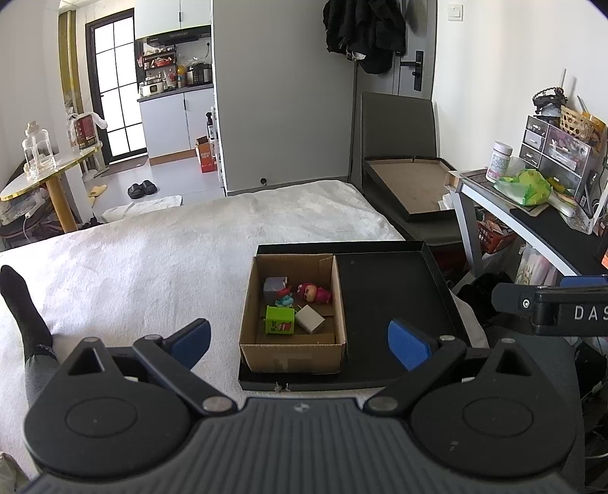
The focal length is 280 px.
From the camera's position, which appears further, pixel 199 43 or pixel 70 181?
pixel 199 43

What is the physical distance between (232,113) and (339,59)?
30.31 inches

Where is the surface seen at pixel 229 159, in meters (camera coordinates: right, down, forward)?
(-0.452, -0.613, 1.730)

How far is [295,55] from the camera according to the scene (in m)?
1.413

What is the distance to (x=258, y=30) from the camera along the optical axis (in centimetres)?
126.3

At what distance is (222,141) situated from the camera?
164.3cm

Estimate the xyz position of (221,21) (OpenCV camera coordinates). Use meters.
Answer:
(-0.445, -1.334, 1.166)

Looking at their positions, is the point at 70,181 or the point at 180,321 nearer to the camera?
the point at 180,321

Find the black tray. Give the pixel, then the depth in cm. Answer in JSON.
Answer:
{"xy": [391, 289], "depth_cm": 57.6}

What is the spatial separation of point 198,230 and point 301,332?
47.0cm

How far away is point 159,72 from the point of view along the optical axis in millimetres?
2254

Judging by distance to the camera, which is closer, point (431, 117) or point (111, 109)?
point (431, 117)

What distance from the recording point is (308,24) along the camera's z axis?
4.253ft

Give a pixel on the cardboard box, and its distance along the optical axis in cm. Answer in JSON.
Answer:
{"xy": [293, 357], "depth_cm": 38.8}

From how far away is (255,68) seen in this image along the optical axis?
140.9 cm

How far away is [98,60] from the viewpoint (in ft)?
6.447

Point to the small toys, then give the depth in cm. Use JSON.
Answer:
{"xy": [280, 321], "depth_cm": 46.1}

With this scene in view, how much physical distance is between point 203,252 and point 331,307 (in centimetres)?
36.7

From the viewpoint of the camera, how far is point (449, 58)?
0.837 m

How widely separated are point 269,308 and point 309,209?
17.72 inches
